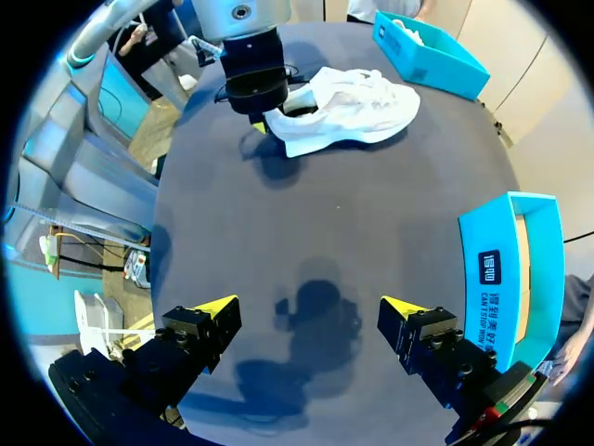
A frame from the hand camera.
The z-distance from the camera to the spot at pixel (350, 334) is 0.276 meters.
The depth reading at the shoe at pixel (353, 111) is 0.269 meters.
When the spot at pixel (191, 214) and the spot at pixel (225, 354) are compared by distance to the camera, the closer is the spot at pixel (225, 354).
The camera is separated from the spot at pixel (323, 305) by 0.289 meters.
